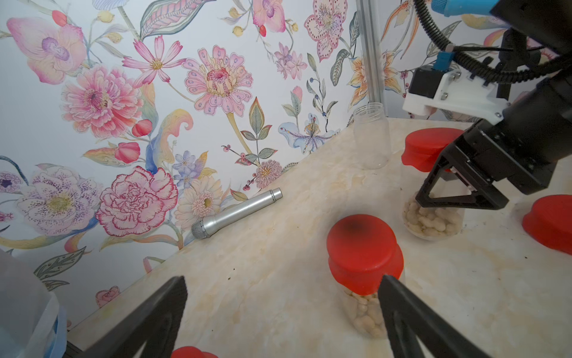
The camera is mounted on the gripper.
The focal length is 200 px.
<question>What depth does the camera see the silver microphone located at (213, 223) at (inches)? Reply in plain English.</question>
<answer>Somewhere near 19.0 inches.</answer>
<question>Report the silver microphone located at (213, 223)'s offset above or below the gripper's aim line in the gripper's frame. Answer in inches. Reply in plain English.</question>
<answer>It's 9.0 inches down.</answer>
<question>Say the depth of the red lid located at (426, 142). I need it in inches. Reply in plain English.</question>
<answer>Around 9.3 inches.</answer>
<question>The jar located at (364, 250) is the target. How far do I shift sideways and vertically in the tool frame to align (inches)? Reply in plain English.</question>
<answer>Move 2.9 inches right and 2.1 inches down.</answer>
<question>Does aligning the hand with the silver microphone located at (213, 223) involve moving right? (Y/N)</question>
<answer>N</answer>
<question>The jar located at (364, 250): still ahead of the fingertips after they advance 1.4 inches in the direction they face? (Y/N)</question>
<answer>Y</answer>
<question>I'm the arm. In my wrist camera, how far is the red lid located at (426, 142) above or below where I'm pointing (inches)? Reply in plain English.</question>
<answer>Offset is 0.5 inches up.</answer>
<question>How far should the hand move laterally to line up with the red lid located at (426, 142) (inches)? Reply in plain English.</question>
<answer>6.6 inches right, roughly.</answer>
